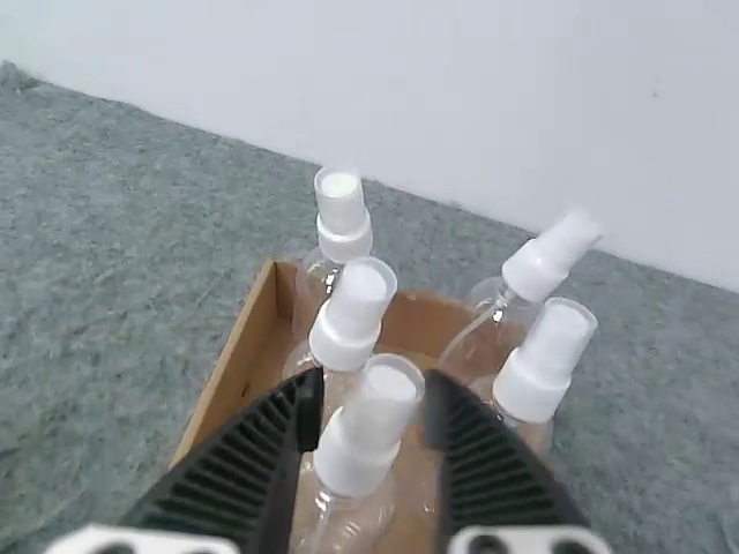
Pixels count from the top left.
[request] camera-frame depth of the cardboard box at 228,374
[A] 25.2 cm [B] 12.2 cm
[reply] A
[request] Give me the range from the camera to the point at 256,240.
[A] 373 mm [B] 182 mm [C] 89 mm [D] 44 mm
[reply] A
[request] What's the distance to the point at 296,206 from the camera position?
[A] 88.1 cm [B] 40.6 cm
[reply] B
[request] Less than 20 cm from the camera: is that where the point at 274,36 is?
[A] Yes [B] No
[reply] B
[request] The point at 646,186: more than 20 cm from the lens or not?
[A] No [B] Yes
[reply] B
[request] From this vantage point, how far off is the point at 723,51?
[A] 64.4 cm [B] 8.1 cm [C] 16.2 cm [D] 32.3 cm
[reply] D
